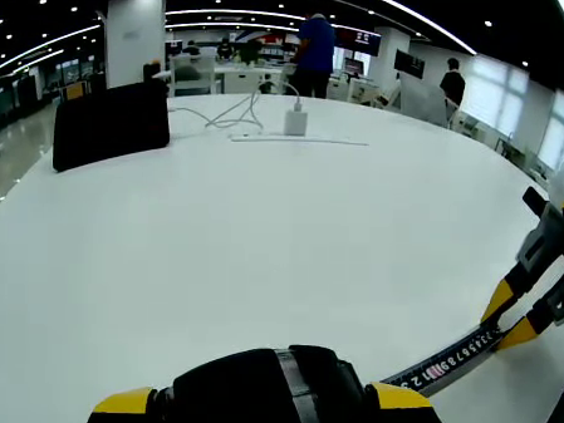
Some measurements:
[request] I'd like the distance from the camera to the surface at (x=239, y=222). I need it in centimeters.
[reply] 27.1cm
[request] I'd like the distance from the camera to the surface at (x=141, y=220). I need it in centimeters.
[reply] 25.8cm
[request] I'd like the distance from the camera to the surface at (x=436, y=279). I need it in centimeters.
[reply] 23.4cm
[request] I'd like the distance from the camera to the surface at (x=136, y=257). I need it in centimeters.
[reply] 21.2cm
[request] I'd like the distance from the camera to the surface at (x=477, y=313). I need it in centimeters.
[reply] 20.0cm
[request] I'd like the distance from the camera to the surface at (x=348, y=252). I need it in centimeters.
[reply] 25.0cm
[request] what is distance of the surface at (x=307, y=60) to the camera
I need it in centimeters.
[reply] 265.8cm
[request] If you stretched a string from the surface at (x=348, y=252) straight to the surface at (x=436, y=279), how long would it be? I need it in centimeters.
[reply] 9.8cm
